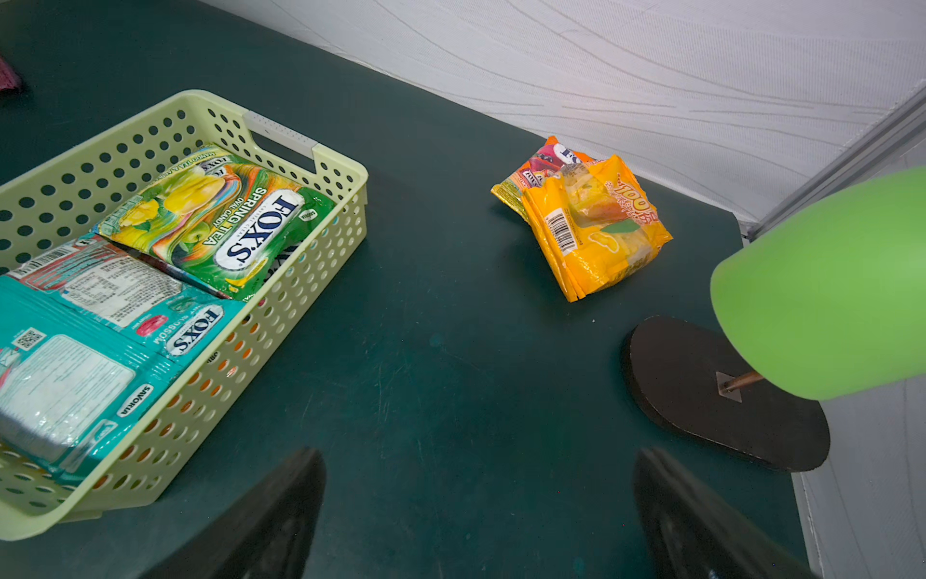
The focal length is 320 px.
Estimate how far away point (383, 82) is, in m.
0.56
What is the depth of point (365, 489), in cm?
26.0
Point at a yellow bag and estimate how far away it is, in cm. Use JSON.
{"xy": [599, 232], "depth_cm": 37.1}
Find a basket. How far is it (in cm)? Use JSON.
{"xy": [98, 186], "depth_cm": 28.7}
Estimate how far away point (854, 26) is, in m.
0.35
